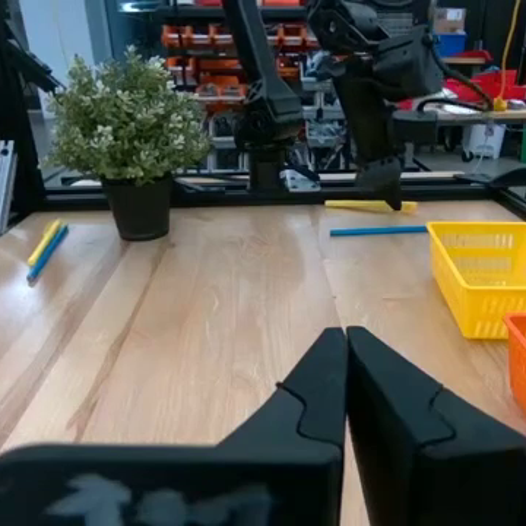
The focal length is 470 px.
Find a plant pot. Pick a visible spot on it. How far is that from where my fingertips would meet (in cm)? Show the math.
Where the fingertips would meet: pixel (343, 344), depth ~ 10.9 cm
Plant pot: pixel (140, 203), depth ~ 57.4 cm
Ahead = object depth - fingertip depth = 57.4 - 10.9 = 46.5 cm
Right of the fingertips ~ -20.2 cm
Down from the fingertips ~ -9.2 cm
Total distance = sqrt(ahead**2 + right**2 + down**2) = sqrt(46.5**2 + (-20.2)**2 + (-9.2)**2) = 51.5 cm
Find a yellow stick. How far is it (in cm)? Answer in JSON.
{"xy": [355, 205], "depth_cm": 73.5}
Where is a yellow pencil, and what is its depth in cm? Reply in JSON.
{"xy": [56, 224], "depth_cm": 64.1}
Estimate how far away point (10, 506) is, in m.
0.036
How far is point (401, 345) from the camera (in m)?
0.396
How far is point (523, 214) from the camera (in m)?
0.688
